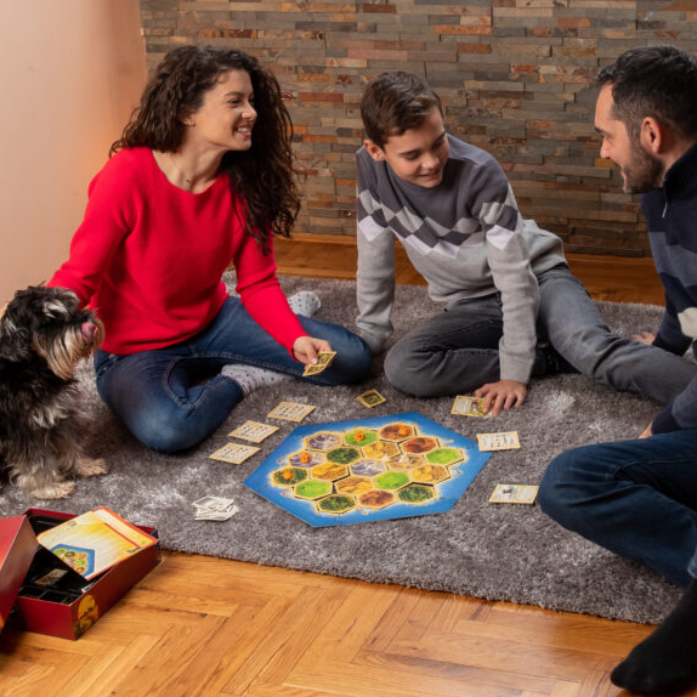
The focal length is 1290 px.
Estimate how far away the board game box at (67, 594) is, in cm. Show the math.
Edges: (32, 563), (160, 563)
Real size ≈ 23.6 cm
Size in pixels = 160 - 32 = 128 px
Distance = focal length × real size / size in pixels = 1290 × 23.6 / 128 = 237.8 cm
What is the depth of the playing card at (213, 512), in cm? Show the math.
Edges: (194, 516), (238, 507)
Real size ≈ 9.6 cm
Size in pixels = √((238 - 194)² + (516 - 507)²) = 45 px
Distance = focal length × real size / size in pixels = 1290 × 9.6 / 45 = 275.2 cm
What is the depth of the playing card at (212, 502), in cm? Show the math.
Edges: (192, 503), (238, 506)
Real size ≈ 9.7 cm
Size in pixels = √((238 - 192)² + (506 - 503)²) = 46 px
Distance = focal length × real size / size in pixels = 1290 × 9.7 / 46 = 272.0 cm
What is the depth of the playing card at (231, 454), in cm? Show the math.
Edges: (209, 457), (260, 448)
Real size ≈ 11.9 cm
Size in pixels = √((260 - 209)² + (457 - 448)²) = 52 px
Distance = focal length × real size / size in pixels = 1290 × 11.9 / 52 = 295.2 cm
